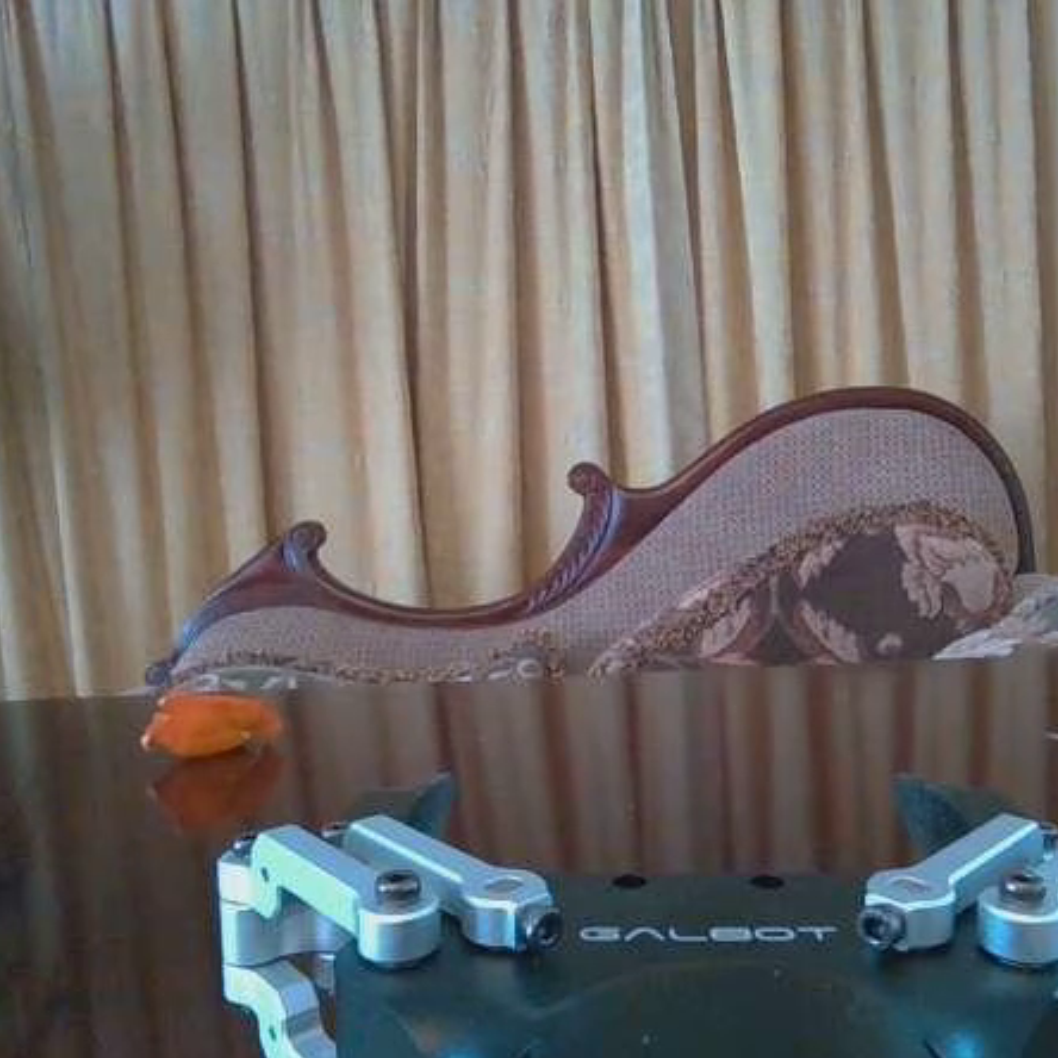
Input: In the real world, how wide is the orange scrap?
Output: 0.032m.
